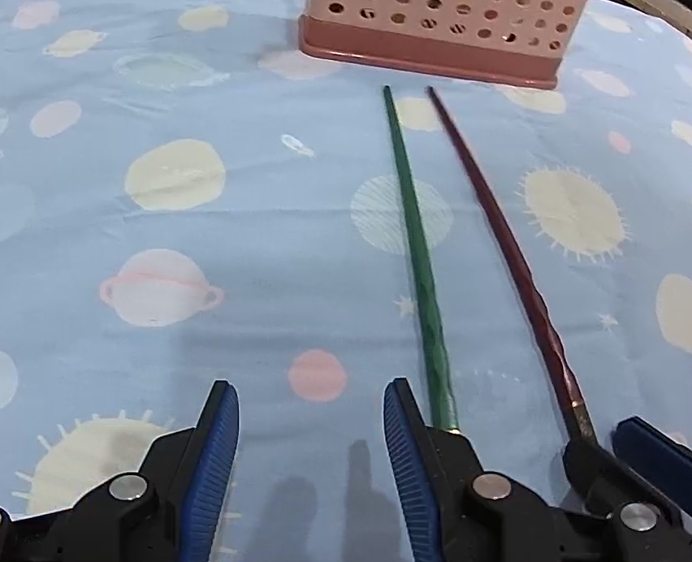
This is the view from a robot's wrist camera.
distance from camera to the spot at pixel [259, 559] - 5 inches
distance between the spot at pixel [144, 140] and the spot at pixel [425, 21] - 7 inches
the spot at pixel [317, 316]–the spot at pixel [374, 549] distance - 3 inches
the spot at pixel [647, 74] z-depth - 14 inches
camera depth of the spot at pixel [374, 549] - 5 inches
